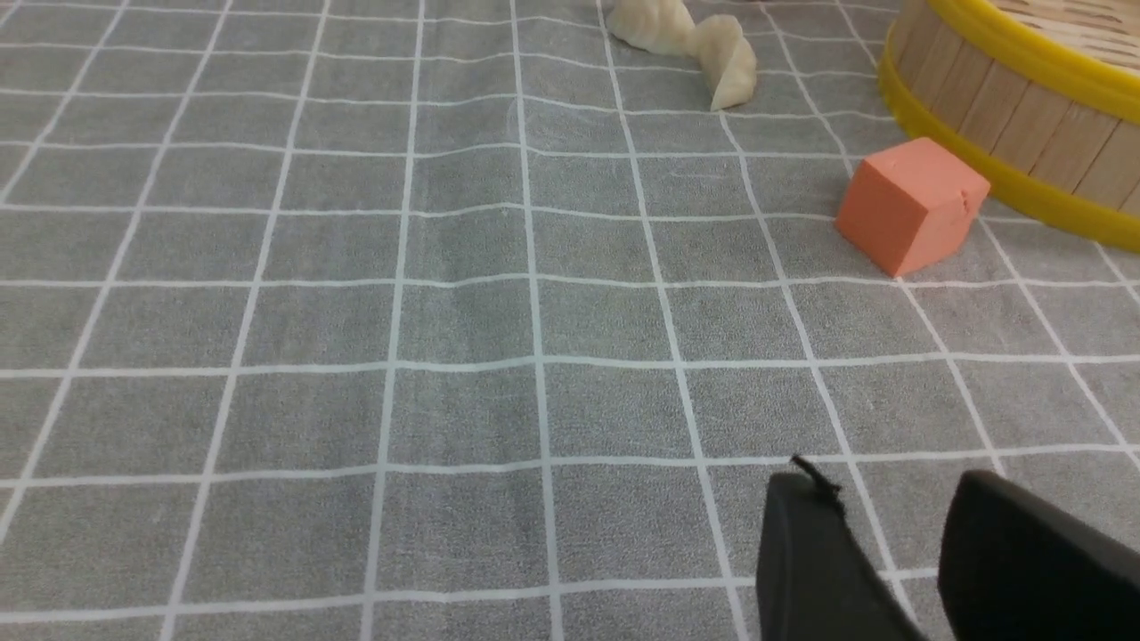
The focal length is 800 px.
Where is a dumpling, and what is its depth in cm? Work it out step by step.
Location: (718, 45)
Opposite edges: (702, 69), (752, 50)
Span in pixels = sqrt((752 - 702)^2 + (69 - 50)^2) = 53 px
Actual span: about 2.6 cm
Depth = focal length * actual span / span in pixels = 800 * 2.6 / 53 = 39.2 cm
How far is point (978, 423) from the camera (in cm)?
28.3
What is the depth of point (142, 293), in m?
0.277
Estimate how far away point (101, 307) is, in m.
0.270
